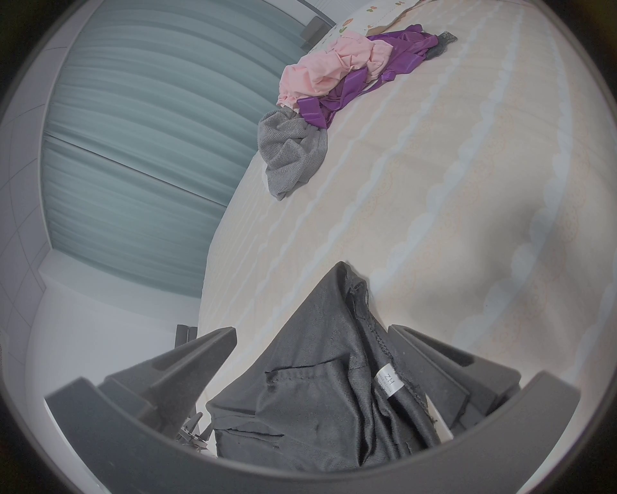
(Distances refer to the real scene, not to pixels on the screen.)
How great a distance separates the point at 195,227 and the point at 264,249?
1586 mm

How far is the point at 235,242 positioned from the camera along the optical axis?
0.570 meters

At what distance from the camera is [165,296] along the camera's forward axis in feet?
6.096

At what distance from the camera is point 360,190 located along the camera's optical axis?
179 mm

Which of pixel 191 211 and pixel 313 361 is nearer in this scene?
pixel 313 361

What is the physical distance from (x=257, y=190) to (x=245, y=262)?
279 millimetres

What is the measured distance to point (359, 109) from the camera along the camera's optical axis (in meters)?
0.229

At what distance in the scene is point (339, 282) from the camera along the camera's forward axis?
0.483ft

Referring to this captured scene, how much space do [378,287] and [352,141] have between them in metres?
0.206

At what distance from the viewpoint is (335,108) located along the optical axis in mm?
282

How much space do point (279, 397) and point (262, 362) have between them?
6.0 centimetres

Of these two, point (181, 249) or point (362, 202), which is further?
point (181, 249)

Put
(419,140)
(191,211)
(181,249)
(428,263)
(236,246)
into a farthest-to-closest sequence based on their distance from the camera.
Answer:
(181,249) > (191,211) > (236,246) > (419,140) > (428,263)

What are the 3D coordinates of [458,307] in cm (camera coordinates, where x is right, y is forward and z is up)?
(9.6, 8.1, -3.9)

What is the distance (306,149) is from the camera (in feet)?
0.853

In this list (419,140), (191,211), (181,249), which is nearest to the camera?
(419,140)

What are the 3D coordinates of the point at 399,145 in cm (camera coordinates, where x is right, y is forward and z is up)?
(9.9, 14.9, 11.0)

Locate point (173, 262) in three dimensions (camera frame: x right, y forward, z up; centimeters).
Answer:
(-160.3, 164.4, -17.3)

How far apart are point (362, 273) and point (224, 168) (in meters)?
1.522

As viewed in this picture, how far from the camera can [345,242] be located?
0.174 m

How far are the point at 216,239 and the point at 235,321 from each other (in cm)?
94.2

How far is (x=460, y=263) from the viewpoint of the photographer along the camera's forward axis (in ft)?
0.286

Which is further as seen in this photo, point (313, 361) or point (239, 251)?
point (239, 251)
